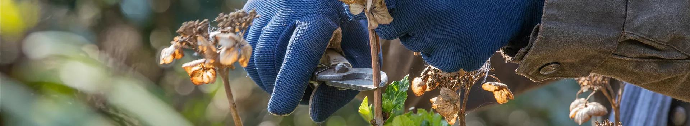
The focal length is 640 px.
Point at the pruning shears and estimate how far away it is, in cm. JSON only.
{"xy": [344, 73], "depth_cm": 68.5}
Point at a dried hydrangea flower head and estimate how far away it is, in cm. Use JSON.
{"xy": [212, 45], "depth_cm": 60.0}
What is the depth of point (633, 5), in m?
0.62
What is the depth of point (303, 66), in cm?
67.9
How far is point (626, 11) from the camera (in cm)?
61.8
